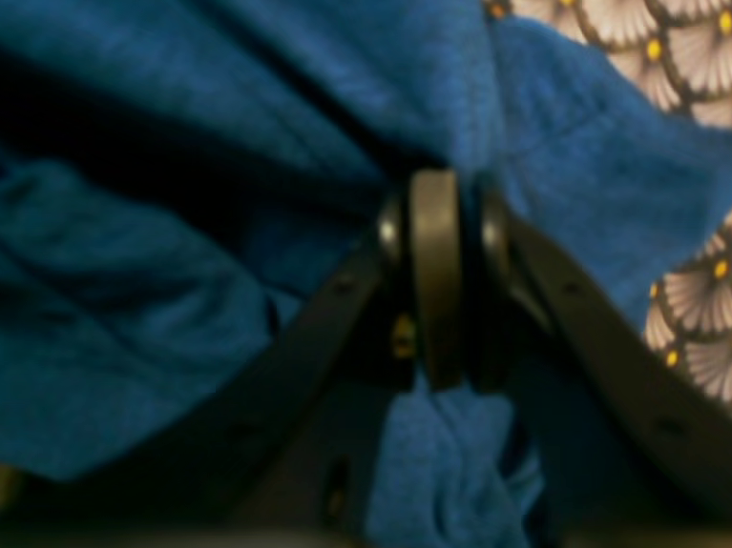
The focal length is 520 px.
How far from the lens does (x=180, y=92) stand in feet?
0.41

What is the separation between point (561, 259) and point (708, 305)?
0.13m

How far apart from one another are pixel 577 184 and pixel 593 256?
22 millimetres

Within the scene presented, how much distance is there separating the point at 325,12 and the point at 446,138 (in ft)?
0.13

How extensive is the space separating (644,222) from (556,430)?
10.0 cm

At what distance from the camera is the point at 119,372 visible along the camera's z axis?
0.503 feet

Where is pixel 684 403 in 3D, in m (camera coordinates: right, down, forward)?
(0.037, 0.015, 0.057)

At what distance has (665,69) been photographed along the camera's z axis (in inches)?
6.60

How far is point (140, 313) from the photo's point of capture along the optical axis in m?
0.14

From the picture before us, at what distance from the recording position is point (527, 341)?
0.08 meters

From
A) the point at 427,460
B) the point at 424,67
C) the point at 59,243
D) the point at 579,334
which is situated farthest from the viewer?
the point at 427,460

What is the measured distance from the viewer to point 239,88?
0.411 feet

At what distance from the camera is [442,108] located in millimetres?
111

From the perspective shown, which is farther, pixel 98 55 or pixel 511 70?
pixel 511 70

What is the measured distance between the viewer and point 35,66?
125 mm

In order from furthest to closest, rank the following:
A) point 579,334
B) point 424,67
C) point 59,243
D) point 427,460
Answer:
point 427,460 → point 59,243 → point 424,67 → point 579,334

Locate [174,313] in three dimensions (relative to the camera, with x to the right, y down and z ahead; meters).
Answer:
(-0.046, 0.009, 0.141)

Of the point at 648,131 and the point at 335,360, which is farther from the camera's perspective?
the point at 648,131

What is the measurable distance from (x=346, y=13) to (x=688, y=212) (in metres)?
0.12

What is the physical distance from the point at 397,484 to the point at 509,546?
46mm

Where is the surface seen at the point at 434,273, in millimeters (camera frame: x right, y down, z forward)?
(13, 0, 95)

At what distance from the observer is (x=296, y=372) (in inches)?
2.75

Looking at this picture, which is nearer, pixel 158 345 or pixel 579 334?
pixel 579 334
